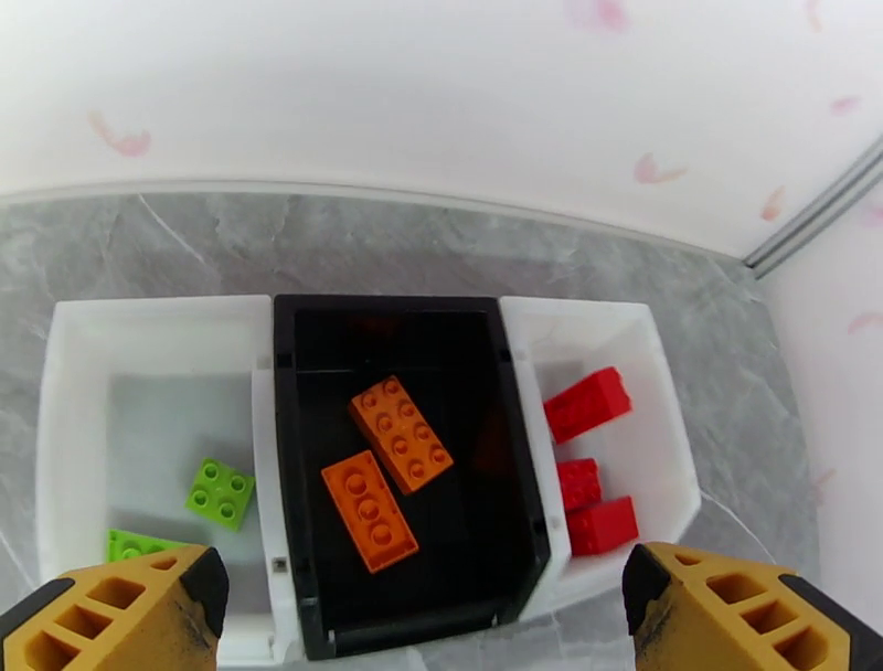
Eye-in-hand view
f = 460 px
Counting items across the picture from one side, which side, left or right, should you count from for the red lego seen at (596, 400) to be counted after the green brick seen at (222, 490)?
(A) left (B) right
A
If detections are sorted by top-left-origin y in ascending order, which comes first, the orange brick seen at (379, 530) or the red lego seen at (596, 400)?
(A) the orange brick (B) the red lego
B
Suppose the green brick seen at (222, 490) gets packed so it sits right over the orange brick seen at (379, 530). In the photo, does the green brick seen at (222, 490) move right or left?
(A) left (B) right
B
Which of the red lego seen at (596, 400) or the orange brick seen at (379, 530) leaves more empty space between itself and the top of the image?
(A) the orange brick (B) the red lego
A
